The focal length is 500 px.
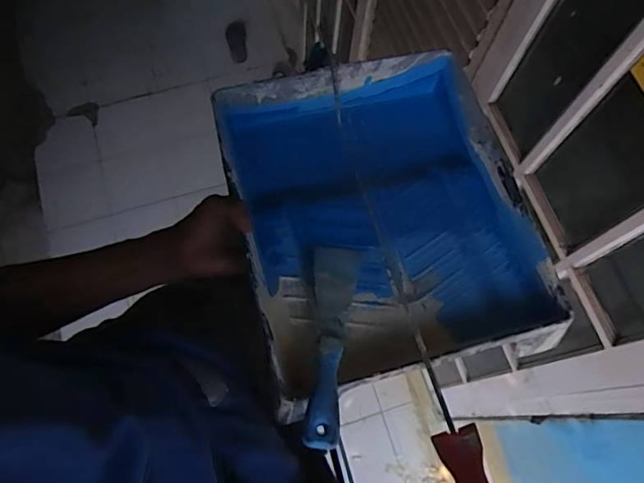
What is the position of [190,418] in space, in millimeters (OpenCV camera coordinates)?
(-108, 146, 415)

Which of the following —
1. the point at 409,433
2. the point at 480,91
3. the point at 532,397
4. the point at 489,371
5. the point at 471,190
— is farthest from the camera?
the point at 409,433

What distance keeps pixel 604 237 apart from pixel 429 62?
15.91 inches

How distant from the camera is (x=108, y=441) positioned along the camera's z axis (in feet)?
1.014

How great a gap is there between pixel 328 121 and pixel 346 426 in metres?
1.924

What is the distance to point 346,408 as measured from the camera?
2.308m

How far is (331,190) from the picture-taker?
21.75 inches

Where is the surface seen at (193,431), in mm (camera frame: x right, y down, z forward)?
(-104, 154, 408)

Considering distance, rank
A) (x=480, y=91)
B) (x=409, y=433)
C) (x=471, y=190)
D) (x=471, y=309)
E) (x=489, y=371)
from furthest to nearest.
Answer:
(x=409, y=433)
(x=489, y=371)
(x=480, y=91)
(x=471, y=190)
(x=471, y=309)

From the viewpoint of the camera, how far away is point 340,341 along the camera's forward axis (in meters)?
0.466

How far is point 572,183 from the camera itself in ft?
3.841

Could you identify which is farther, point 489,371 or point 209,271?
point 489,371

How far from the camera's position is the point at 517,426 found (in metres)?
1.299

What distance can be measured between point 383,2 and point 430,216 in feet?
3.433

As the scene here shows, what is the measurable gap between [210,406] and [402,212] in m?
0.282

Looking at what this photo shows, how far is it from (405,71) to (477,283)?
0.882ft

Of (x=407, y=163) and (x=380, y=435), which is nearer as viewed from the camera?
(x=407, y=163)

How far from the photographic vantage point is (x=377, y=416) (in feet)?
7.502

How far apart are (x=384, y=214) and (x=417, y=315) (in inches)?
4.53

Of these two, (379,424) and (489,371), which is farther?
(379,424)

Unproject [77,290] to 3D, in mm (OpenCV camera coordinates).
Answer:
(-229, 46, 471)

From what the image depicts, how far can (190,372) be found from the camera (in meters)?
0.466

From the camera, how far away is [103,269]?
1.582ft
